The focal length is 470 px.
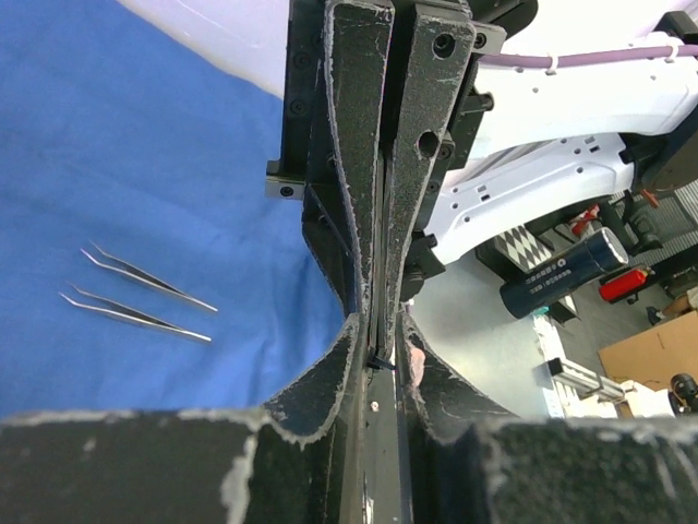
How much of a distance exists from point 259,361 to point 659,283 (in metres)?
4.50

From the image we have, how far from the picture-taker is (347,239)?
0.18 meters

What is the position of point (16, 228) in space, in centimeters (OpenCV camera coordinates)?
(-24.6, -2.5, 36.9)

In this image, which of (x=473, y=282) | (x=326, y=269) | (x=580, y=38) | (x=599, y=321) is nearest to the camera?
(x=326, y=269)

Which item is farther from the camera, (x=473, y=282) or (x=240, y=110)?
(x=473, y=282)

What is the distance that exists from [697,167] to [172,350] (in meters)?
0.47

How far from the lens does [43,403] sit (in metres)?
0.32

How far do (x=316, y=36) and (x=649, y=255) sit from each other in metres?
4.46

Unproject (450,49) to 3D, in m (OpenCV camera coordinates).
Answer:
(0.035, -0.072, 0.158)

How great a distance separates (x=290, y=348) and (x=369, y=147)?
0.33 m

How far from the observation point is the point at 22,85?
0.43 m

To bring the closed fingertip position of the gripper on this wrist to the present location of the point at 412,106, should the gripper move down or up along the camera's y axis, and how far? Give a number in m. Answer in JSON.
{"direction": "up", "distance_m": 0.073}

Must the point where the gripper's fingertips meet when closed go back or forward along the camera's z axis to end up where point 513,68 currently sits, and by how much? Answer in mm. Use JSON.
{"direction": "forward", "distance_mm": 163}

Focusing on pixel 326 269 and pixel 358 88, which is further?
pixel 326 269

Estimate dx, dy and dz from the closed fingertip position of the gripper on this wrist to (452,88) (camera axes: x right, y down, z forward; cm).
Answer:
(2.6, -7.9, 1.3)

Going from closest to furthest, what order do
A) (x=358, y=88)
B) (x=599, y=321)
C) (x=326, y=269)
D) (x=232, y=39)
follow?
1. (x=358, y=88)
2. (x=326, y=269)
3. (x=232, y=39)
4. (x=599, y=321)

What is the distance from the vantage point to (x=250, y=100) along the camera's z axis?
640 millimetres

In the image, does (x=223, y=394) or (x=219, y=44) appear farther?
(x=219, y=44)

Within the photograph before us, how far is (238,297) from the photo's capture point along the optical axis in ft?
1.51

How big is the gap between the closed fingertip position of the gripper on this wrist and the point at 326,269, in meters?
0.06

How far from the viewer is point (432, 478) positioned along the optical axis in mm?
48

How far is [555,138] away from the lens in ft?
1.13

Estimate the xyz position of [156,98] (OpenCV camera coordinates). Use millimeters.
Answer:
(-208, -178, 530)

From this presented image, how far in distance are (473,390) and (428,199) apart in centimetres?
14.2

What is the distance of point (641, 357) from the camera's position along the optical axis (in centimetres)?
270.5

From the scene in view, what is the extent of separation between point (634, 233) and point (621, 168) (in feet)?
12.54

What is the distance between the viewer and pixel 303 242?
556 millimetres
